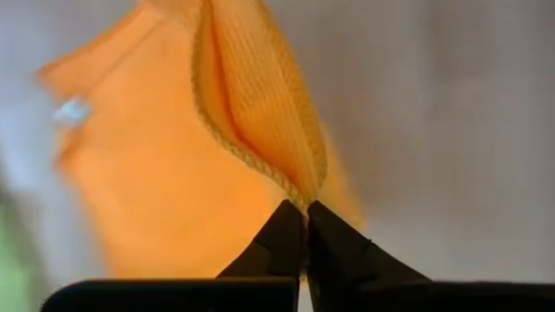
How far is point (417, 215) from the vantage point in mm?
182

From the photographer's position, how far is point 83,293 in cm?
3.5

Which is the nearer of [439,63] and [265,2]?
[439,63]

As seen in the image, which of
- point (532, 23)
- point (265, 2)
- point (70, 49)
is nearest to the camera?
point (532, 23)

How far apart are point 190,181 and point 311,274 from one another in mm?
153

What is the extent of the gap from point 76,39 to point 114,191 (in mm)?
131

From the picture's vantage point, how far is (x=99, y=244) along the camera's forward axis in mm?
266

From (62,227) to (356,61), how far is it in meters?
0.279

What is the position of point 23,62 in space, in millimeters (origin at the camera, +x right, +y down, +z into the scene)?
(-232, -85, 292)

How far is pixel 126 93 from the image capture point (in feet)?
0.796

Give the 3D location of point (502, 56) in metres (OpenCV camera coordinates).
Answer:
(0.115, -0.051, 0.166)

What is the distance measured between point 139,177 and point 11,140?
0.161 meters

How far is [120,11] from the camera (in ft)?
0.821

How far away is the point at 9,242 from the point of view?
11.50 inches

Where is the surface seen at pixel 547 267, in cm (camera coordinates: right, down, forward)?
(13.6, 5.6, 16.2)

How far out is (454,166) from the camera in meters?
0.175

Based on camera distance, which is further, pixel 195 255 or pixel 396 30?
pixel 195 255

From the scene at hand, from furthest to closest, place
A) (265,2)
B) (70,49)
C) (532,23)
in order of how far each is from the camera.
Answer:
(70,49) → (265,2) → (532,23)

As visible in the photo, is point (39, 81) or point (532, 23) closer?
point (532, 23)

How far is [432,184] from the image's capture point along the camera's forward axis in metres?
0.179

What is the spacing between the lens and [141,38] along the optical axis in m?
0.235

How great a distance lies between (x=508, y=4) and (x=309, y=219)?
0.527 feet

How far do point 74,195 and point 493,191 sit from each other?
1.009 feet
